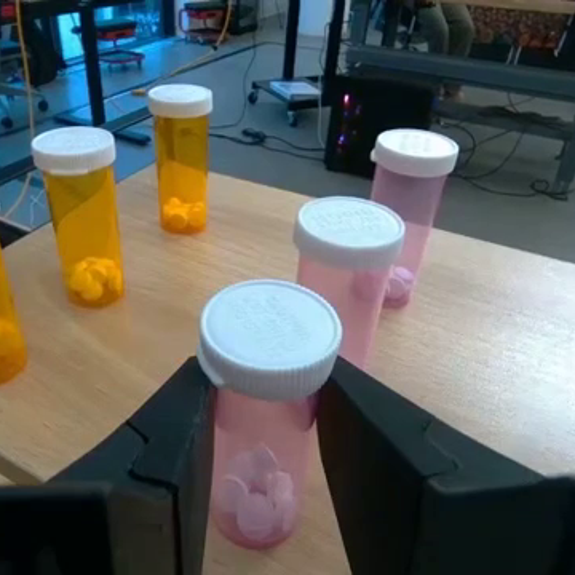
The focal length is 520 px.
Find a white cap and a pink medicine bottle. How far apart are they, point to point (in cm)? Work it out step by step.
White cap: at (270, 325), depth ≈ 8.9 cm
Pink medicine bottle: at (348, 230), depth ≈ 12.6 cm
Difference in the image plane ≈ 3.0 cm
Depth difference = 12.6 - 8.9 = 3.7 cm
Distance = √(difference in the image plane² + depth difference²) = √(3.0² + 3.7²) = 4.8 cm
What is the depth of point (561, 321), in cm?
19.3
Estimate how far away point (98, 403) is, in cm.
15.8
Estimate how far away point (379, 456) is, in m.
0.070
